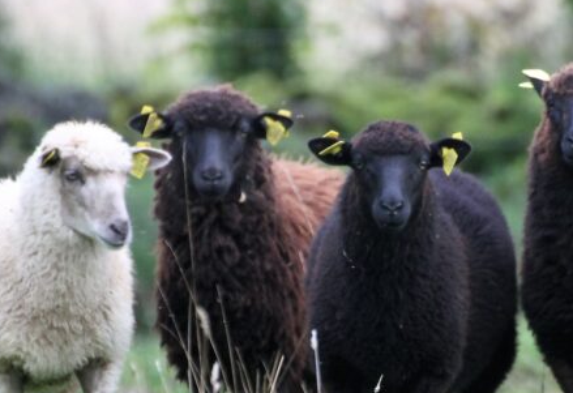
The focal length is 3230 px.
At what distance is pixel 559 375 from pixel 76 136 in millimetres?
2827

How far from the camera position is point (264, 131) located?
1760 cm

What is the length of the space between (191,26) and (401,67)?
4779mm

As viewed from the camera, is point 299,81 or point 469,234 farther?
point 299,81

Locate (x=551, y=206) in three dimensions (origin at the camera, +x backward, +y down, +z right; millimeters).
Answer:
(-16861, 54, 1383)

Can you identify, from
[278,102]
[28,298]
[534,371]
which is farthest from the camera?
[278,102]

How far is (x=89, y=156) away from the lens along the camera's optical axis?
15711 millimetres

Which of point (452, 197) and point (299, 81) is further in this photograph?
point (299, 81)

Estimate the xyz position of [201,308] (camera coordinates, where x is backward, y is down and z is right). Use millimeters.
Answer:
(-17281, 600, -453)

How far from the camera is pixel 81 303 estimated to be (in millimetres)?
15811

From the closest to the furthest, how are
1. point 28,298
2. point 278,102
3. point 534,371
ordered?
point 28,298 → point 534,371 → point 278,102

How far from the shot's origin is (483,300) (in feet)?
56.4

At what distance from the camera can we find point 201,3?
1508 inches

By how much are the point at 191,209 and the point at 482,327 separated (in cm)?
171

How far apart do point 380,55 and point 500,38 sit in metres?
1.86

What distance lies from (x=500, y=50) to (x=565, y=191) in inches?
915

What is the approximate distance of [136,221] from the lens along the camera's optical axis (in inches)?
1197

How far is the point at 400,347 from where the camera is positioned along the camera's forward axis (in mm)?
15987

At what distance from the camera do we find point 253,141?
17680mm

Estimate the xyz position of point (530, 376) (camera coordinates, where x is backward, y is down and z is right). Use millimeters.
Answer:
(-26541, 1480, 2006)

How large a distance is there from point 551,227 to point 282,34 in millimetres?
19945

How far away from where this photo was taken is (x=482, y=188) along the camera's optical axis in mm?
19084

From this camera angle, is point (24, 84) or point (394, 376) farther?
point (24, 84)
